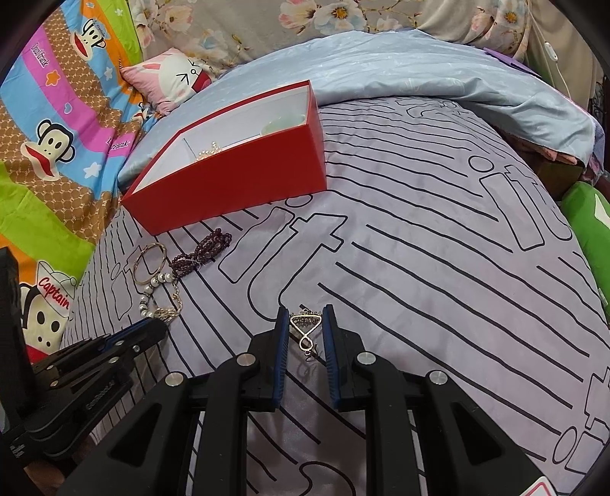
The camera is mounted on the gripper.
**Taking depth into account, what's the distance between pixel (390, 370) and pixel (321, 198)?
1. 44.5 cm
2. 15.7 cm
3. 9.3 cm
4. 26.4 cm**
2

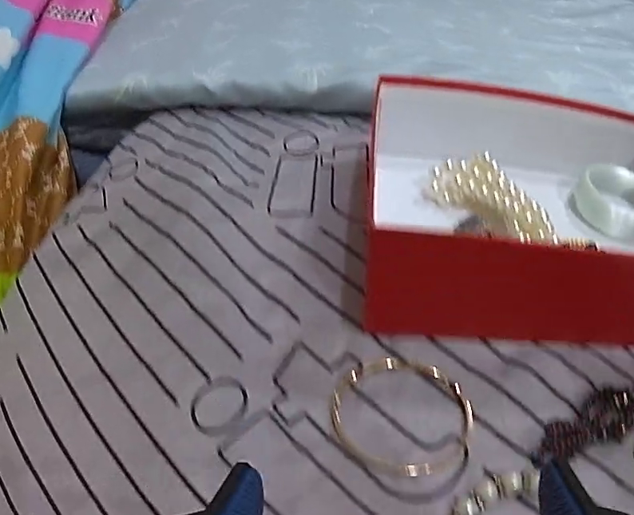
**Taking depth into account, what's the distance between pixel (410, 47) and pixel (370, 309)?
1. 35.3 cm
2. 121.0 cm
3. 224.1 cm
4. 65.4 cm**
1

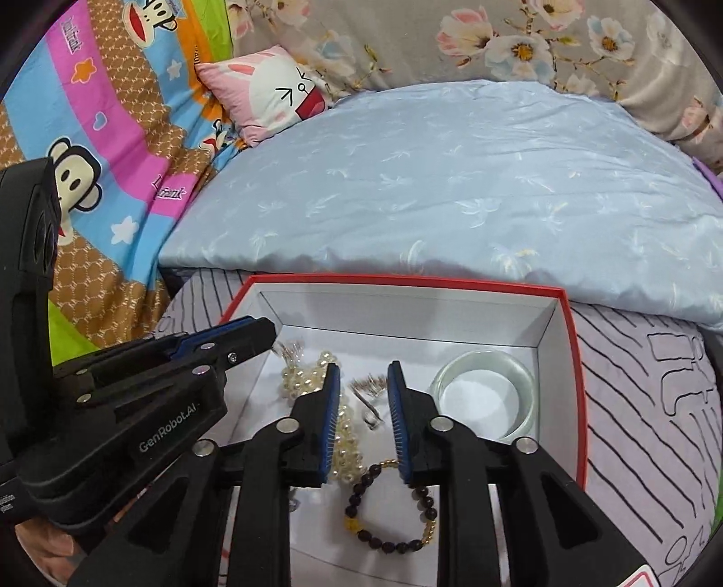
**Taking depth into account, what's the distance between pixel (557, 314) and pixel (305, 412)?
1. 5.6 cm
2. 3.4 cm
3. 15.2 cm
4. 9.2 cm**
3

